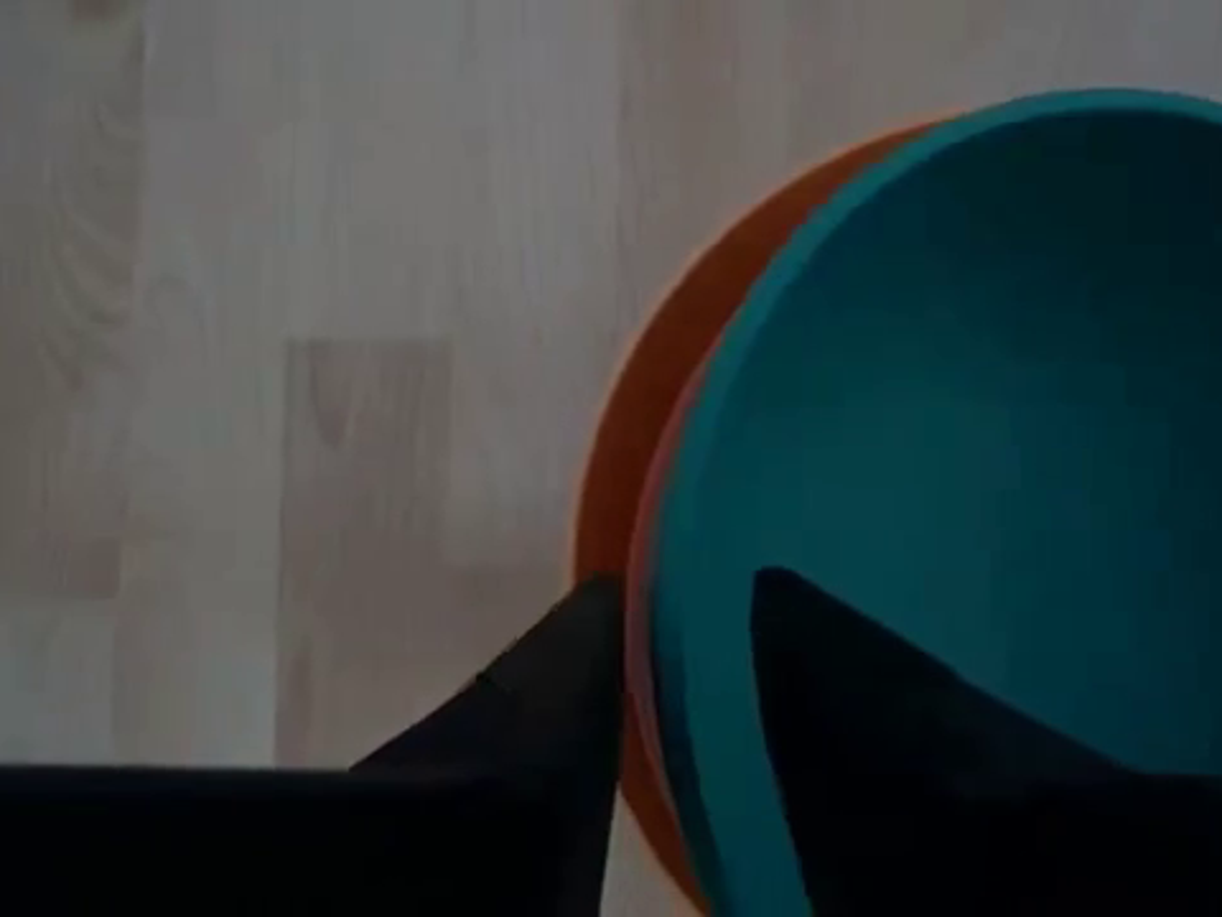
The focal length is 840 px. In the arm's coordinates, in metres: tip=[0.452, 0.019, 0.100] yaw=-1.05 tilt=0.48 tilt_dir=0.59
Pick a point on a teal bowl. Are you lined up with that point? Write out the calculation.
Teal bowl: pixel (1047, 429)
Going straight down, the gripper lands at: (681, 602)
Error right in the image ≈ 0.071 m
Error up in the image ≈ 0.030 m
Image right, in the arm's axes = (cos(yaw), sin(yaw)) = (cos(-1.05), sin(-1.05)) = (0.498, -0.867)
Image up, in the arm's axes = (-sin(yaw), cos(yaw)) = (0.867, 0.498)
Move = error right · image right + error up · image up = 0.071 · (0.498, -0.867) + 0.030 · (0.867, 0.498) = (0.061, -0.047) m
Goal = tip + move = (0.452, 0.019) + (0.061, -0.047) = (0.513, -0.028) m
Distance to move = √(0.061² + (-0.047)²) = 0.077 m
Lined up (within 0.02 m)? 0.077 ≥ 0.02, so no
